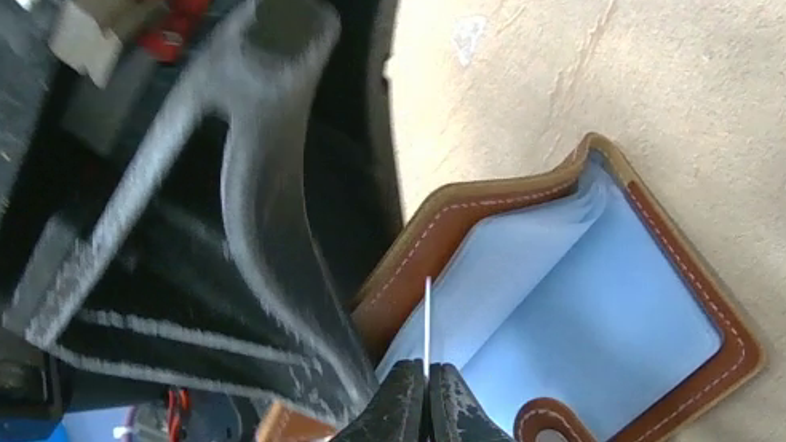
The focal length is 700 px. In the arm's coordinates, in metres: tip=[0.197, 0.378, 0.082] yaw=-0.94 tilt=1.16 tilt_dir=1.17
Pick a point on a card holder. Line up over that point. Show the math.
Card holder: at (587, 318)
Where the gripper would land: (599, 371)
Offset right in the picture ~ -0.003 m
Offset up in the picture ~ 0.015 m
Picture right, in the arm's axes = (cos(yaw), sin(yaw)) = (cos(-0.94), sin(-0.94)) = (0.590, -0.808)
Picture up, in the arm's axes = (-sin(yaw), cos(yaw)) = (0.808, 0.590)
Move = offset right * picture right + offset up * picture up = -0.003 * (0.590, -0.808) + 0.015 * (0.808, 0.590) = (0.010, 0.011) m
Target = tip + move = (0.197, 0.378) + (0.010, 0.011) = (0.207, 0.389) m
Distance to move = sqrt(0.010**2 + 0.011**2) = 0.015 m
Lined up before moving (within 0.02 m)? 0.015 < 0.02, so yes
